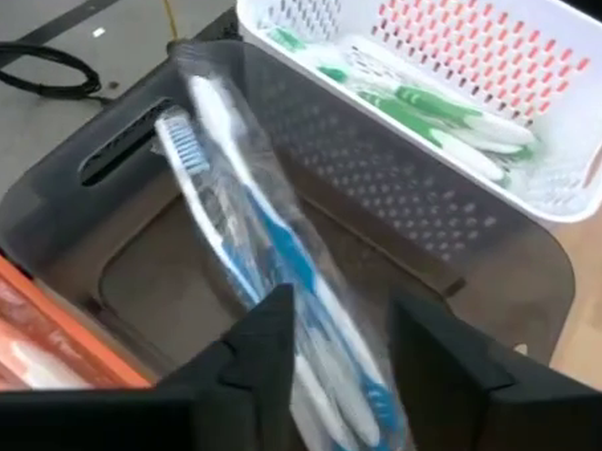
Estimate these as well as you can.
In end-effector coordinates, the vertical delta from the gripper's pointing axis to the white perforated plastic basket at pixel (588, 60) is 60 millimetres up.
The along-axis distance from the fingertips to the smoky grey translucent bin at pixel (402, 207) works out to 126 millimetres.
To reach the white perforated plastic basket at pixel (588, 60), the hand has to go right.
